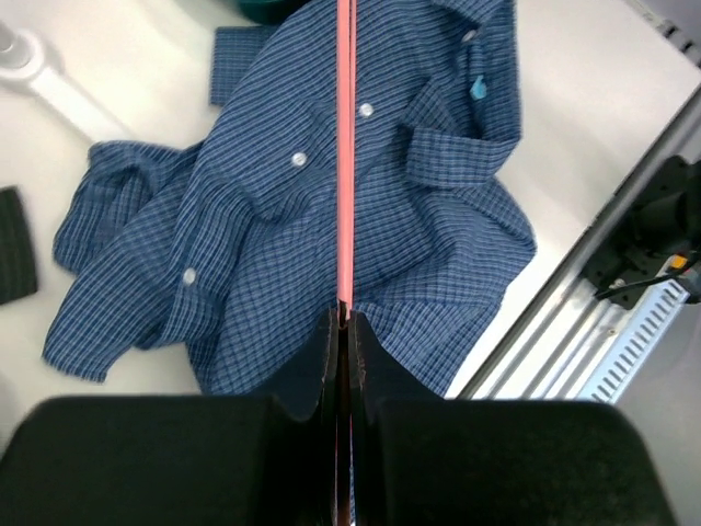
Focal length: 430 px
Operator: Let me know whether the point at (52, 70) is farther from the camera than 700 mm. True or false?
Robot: False.
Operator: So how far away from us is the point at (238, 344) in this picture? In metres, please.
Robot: 0.345 m.
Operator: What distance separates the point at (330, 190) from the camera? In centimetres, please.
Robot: 37.8 cm.
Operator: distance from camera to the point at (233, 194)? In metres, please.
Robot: 0.389 m.
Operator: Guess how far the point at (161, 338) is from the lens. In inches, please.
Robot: 14.2 in.
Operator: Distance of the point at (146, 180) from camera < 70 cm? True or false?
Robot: True.
